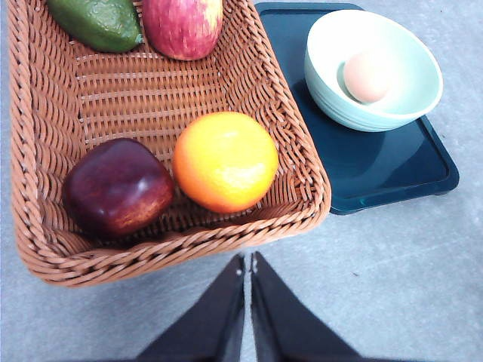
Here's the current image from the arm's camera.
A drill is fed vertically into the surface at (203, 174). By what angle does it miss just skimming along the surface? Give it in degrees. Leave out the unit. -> 48
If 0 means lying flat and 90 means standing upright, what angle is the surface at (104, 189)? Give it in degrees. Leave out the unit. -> 17
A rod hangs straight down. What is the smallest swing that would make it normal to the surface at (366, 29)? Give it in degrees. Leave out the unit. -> 71
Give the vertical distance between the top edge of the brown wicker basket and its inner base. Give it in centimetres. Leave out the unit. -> 5.6
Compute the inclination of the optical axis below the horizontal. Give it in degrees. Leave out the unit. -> 61
